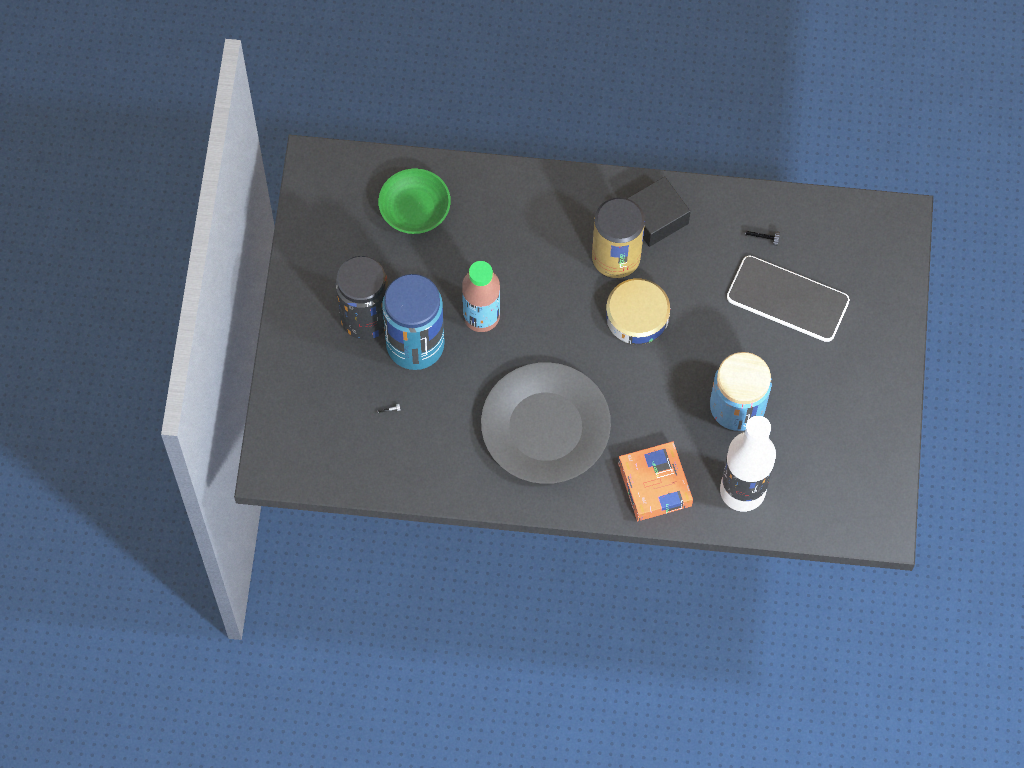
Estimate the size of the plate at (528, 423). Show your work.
True size ≈ 17.0 cm
Opposite edges: (481, 423), (610, 423)
Size in the image = 610 - 481 = 129 px
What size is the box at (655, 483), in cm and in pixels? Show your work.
True size ≈ 9.0 cm
Opposite edges: (644, 449), (665, 512)
Size in the image = √((665 - 644)² + (512 - 449)²) = 66 px
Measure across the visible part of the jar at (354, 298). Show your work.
True size ≈ 5.9 cm
Opposite edges: (337, 298), (382, 298)
Size in the image = 382 - 337 = 45 px
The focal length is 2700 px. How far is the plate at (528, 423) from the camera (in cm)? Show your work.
Depth = focal length × true size / size in the image = 2700 × 17.0 / 129 = 355.8 cm
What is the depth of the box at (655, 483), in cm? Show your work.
Depth = focal length × true size / size in the image = 2700 × 9.0 / 66 = 368.2 cm
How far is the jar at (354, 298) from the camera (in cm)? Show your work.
Depth = focal length × true size / size in the image = 2700 × 5.9 / 45 = 354.0 cm
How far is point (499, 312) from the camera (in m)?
3.60
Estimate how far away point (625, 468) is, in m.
3.51
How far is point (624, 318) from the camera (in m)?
3.58
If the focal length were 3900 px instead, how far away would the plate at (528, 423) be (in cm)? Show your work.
Depth = focal length × true size / size in the image = 3900 × 17.0 / 129 = 514.0 cm
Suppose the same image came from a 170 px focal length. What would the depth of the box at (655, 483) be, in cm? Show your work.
Depth = focal length × true size / size in the image = 170 × 9.0 / 66 = 23.2 cm
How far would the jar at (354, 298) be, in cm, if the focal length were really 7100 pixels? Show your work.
Depth = focal length × true size / size in the image = 7100 × 5.9 / 45 = 930.9 cm
